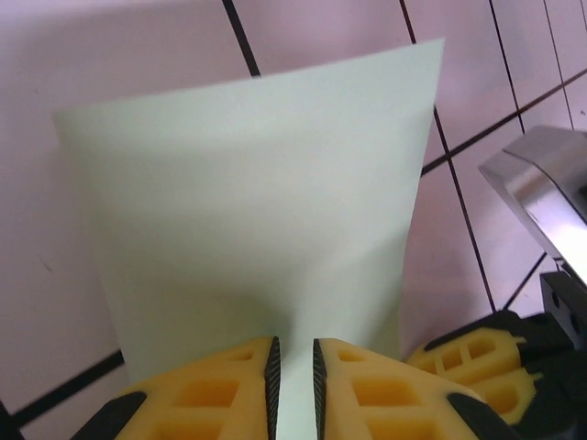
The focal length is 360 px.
The depth at pixel 481,80 is 21.7 centimeters.
In the depth comparison of pixel 366,187 and pixel 130,278, the closer one is pixel 130,278.
Pixel 116,112 and pixel 366,187 are 7.4 centimeters apart.
The camera sees pixel 116,112 at a depth of 7.8 centimeters.
From where the picture was taken, pixel 35,192 is about 8.5 centimeters away.
Pixel 39,124 is at a depth of 8.6 centimeters.
From pixel 35,192 to pixel 481,80 it is 23.3 centimeters.
